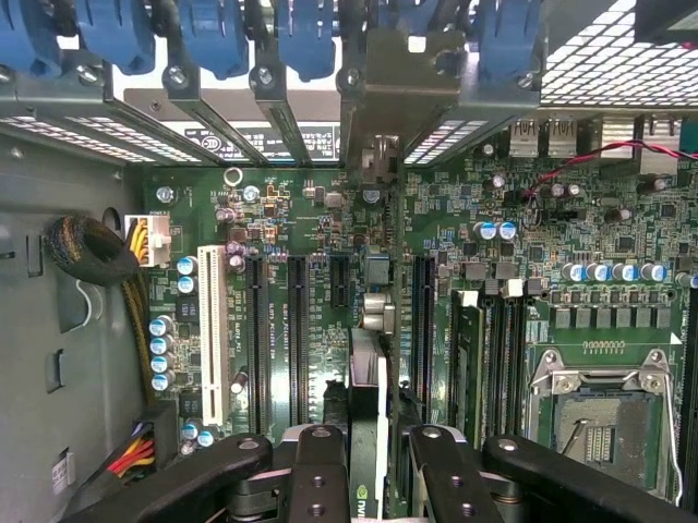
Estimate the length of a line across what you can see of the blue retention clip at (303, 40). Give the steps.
Physical span ~ 1.1 cm
Edges: (278, 41), (331, 40)
Span in pixels = sqrt((331 - 278)**2 + (41 - 40)**2) = 53 px
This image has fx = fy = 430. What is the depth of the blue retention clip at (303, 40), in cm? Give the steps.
Distance from the camera = focal length * physical span / span in pixels = 430 * 1.1 / 53 = 8.9 cm
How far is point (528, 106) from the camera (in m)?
0.102
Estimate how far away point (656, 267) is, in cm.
20.8
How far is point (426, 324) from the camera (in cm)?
21.2
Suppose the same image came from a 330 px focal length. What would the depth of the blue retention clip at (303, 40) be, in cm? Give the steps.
Distance from the camera = focal length * physical span / span in pixels = 330 * 1.1 / 53 = 6.8 cm
